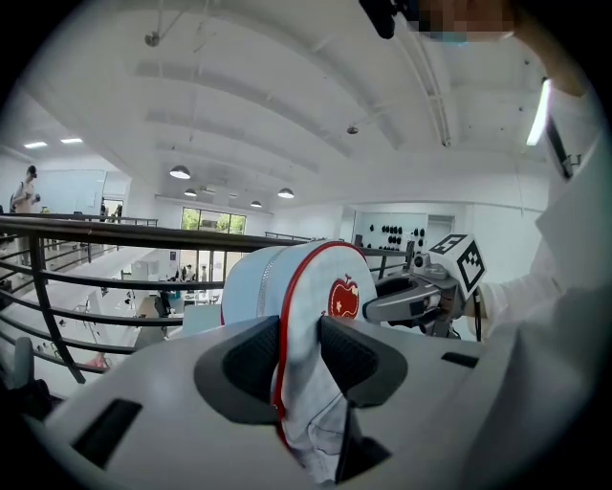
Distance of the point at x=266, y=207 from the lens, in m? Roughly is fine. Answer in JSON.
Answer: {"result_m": 7.88}
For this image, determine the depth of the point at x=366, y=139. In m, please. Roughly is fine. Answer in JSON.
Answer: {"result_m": 3.21}
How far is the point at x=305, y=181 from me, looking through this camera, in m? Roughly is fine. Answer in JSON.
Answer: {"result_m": 6.27}
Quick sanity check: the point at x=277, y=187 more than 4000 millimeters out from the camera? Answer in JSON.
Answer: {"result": true}
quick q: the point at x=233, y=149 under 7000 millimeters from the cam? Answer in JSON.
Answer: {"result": true}
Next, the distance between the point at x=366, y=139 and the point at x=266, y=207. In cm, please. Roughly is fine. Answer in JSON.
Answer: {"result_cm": 610}
